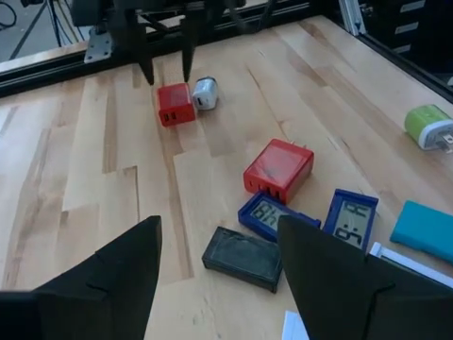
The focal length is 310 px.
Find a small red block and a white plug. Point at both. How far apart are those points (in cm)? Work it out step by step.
Small red block: pixel (176, 104), depth ≈ 39.2 cm
White plug: pixel (206, 92), depth ≈ 39.7 cm
Difference across the image ≈ 4.2 cm
Depth difference = 39.7 - 39.2 = 0.5 cm
Distance = √(difference across the image² + depth difference²) = √(4.2² + 0.5²) = 4.2 cm
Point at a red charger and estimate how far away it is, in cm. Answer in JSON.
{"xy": [278, 169], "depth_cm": 28.3}
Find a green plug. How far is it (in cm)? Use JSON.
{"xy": [430, 125], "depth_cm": 28.5}
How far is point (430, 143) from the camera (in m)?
0.291
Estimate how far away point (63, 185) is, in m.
0.364
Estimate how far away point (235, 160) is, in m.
0.339
